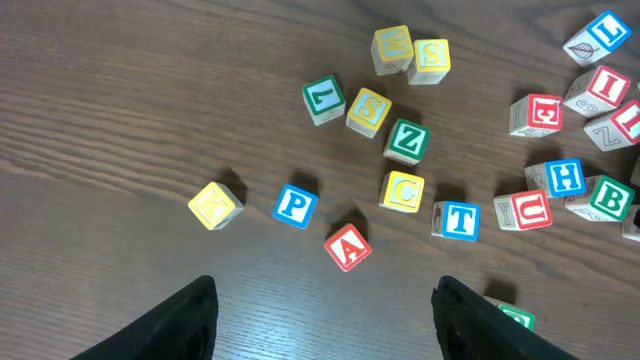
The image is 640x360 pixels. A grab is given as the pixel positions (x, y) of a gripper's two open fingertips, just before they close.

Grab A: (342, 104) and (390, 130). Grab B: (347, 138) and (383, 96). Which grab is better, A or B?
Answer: B

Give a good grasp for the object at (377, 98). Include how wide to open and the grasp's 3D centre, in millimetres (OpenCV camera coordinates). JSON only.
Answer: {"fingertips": [[351, 148], [382, 87]], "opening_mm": 66, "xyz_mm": [42, -59, 305]}

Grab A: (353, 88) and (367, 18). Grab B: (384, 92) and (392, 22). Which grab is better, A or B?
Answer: B

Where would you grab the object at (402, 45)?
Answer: [[398, 89], [413, 33]]

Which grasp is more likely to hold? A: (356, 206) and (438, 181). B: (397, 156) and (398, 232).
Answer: A

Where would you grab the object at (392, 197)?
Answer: [[369, 187], [425, 200]]

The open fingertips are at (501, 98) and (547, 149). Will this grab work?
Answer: Yes

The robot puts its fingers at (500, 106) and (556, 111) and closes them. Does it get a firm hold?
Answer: Yes

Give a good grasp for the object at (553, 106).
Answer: [[504, 148], [542, 86]]

